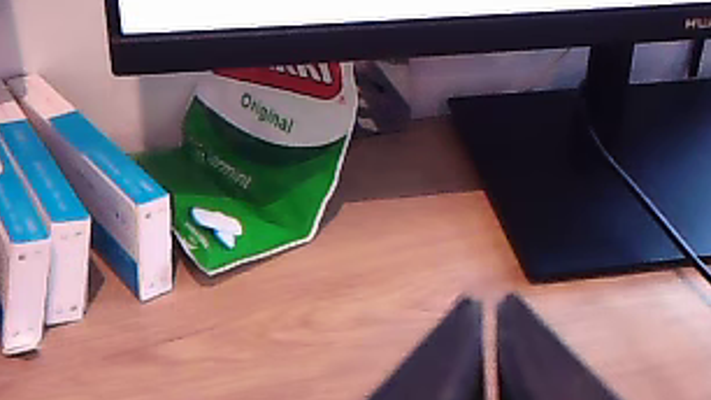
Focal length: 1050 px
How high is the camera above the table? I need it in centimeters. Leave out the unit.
31.4

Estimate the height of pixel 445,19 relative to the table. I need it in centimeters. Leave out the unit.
12.5

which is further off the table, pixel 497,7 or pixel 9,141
pixel 497,7

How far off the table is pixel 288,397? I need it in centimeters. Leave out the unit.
0.0

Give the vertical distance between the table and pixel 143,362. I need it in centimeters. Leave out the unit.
0.0

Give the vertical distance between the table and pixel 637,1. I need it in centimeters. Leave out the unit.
12.9

